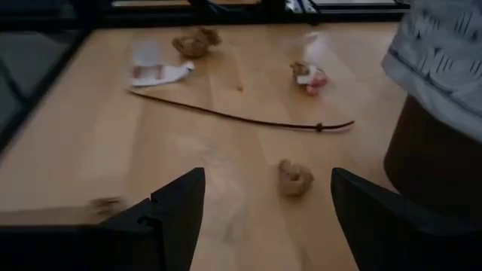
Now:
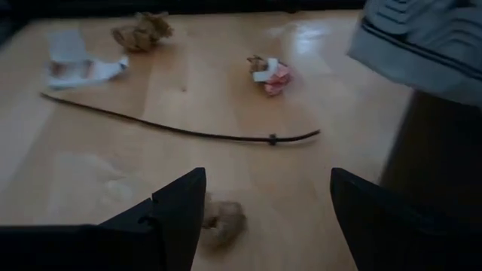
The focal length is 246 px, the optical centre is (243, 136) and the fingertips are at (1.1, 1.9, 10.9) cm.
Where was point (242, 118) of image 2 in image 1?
[291, 111]
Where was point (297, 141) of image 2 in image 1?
[337, 128]
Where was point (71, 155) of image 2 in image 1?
[168, 136]
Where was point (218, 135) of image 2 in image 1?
[277, 123]
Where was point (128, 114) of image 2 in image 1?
[202, 107]
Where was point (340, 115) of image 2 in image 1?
[367, 110]
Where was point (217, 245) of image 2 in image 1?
[295, 193]
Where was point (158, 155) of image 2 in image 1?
[234, 137]
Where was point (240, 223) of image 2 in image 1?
[309, 182]
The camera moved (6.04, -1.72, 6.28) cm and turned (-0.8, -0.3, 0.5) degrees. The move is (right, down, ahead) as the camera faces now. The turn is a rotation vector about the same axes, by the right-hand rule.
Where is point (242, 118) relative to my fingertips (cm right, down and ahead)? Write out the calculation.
Match in image 1: (291, 111)
Lens distortion: small
Without the rotation = (291, 111) rotated by (0.8, 0.3, -0.5) degrees = (292, 107)
Shift in x = 292 − 242 = 50 px
Pixels from centre = 292 − 243 = 49 px
Depth = (focal length × move right − pixels from centre × move ahead) ÷ shift = (246 × 6.04 − 49 × 6.28) ÷ 50 = (1485.84 − 307.72) ÷ 50 = 1178.12 ÷ 50 = 23.6 cm
Right of the camera = (x − centre x) × depth ÷ focal length = (242 − 243) × 23.6 ÷ 246 = -0.1 cm
Down from the camera = (y − centre y) × depth ÷ focal length = (118 − 136) × 23.6 ÷ 246 = -1.7 cm
Offset = (right, down, depth) − fingertips = (-0.1, -1.7, 23.6) − (1.1, 1.9, 10.9) = (-1.2, -3.6, 12.7) cm
Between the fingers? no
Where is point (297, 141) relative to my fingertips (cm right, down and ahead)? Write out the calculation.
Match in image 1: (337, 128)
Lens distortion: small
Without the rotation = (337, 128) rotated by (0.8, 0.3, -0.5) degrees = (338, 124)
Shift in x = 338 − 297 = 41 px
Pixels from centre = 338 − 243 = 95 px
Depth = (focal length × move right − pixels from centre × move ahead) ÷ shift = (246 × 6.04 − 95 × 6.28) ÷ 41 = (1485.84 − 596.6) ÷ 41 = 889.24 ÷ 41 = 21.7 cm
Right of the camera = (x − centre x) × depth ÷ focal length = (297 − 243) × 21.7 ÷ 246 = 4.8 cm
Down from the camera = (y − centre y) × depth ÷ focal length = (141 − 136) × 21.7 ÷ 246 = 0.4 cm
Offset = (right, down, depth) − fingertips = (4.8, 0.4, 21.7) − (1.1, 1.9, 10.9) = (3.7, -1.5, 10.8) cm
Between the fingers? no
